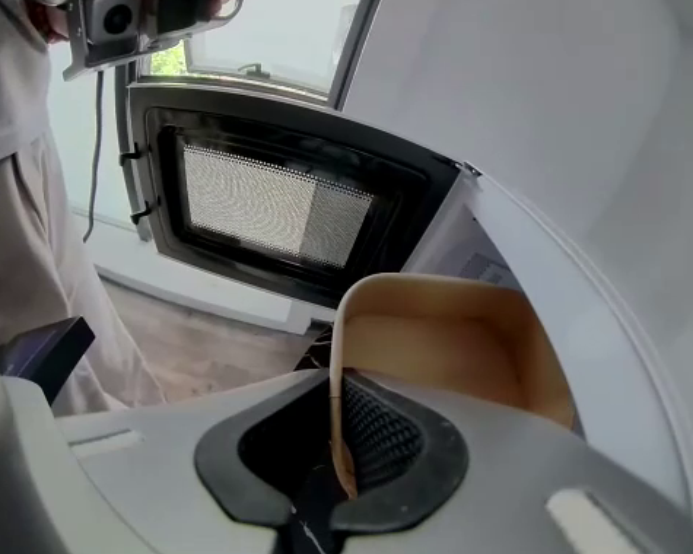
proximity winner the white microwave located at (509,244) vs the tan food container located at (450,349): white microwave
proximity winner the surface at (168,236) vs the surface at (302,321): surface at (168,236)
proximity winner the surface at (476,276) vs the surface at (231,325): surface at (476,276)
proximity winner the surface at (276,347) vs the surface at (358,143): surface at (358,143)
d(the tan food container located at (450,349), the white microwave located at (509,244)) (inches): 3.1
